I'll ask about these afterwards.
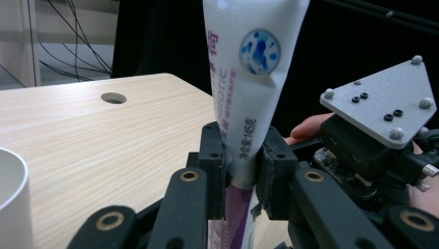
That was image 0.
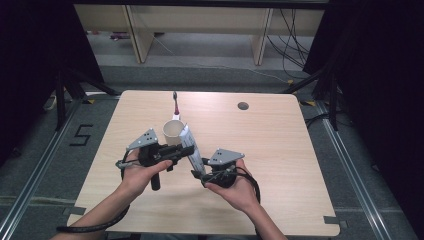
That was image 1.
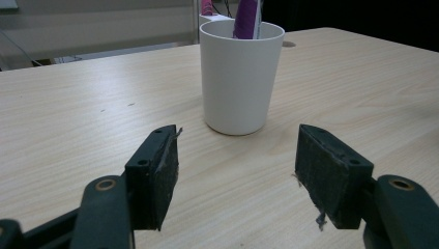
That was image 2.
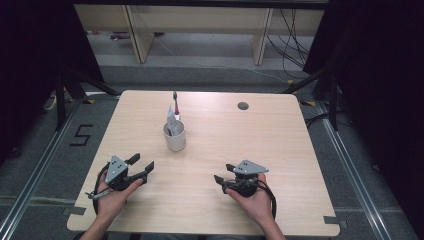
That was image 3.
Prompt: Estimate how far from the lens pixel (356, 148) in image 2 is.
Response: 21.6 cm

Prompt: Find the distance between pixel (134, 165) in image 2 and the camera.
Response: 6.8 cm

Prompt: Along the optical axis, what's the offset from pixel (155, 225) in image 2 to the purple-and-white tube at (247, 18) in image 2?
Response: 9.4 cm

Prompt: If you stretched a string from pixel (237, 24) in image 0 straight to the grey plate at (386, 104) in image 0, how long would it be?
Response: 13.3 cm

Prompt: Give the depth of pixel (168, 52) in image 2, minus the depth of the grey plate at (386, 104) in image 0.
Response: 30.2 cm

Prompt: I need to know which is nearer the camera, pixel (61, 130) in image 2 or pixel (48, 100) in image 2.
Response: pixel (61, 130) in image 2

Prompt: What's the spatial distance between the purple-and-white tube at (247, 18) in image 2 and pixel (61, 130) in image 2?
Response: 20.4 cm

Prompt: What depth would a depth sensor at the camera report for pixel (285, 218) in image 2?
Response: 15.1 cm

